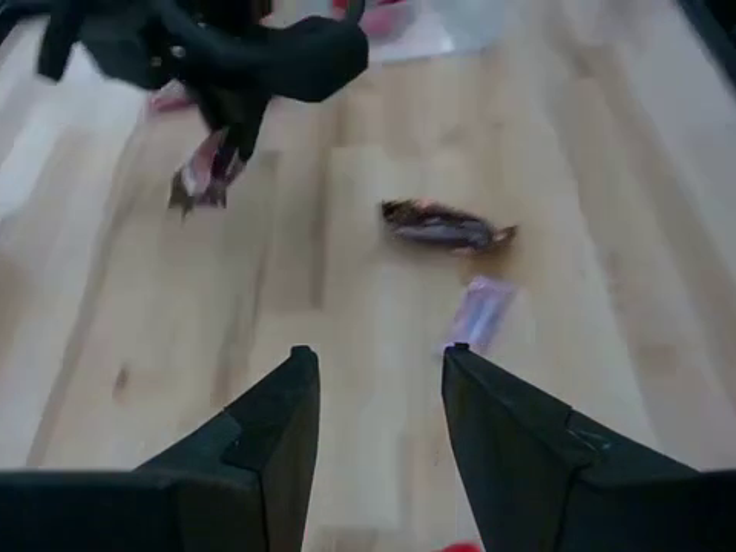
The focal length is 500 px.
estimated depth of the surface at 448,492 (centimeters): 25.4
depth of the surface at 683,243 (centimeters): 32.8
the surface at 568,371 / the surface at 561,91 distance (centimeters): 25.4
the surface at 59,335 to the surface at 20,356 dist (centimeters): 2.8
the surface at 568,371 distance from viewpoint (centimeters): 28.5
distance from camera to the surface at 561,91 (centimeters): 42.3
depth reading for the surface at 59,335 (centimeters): 32.5
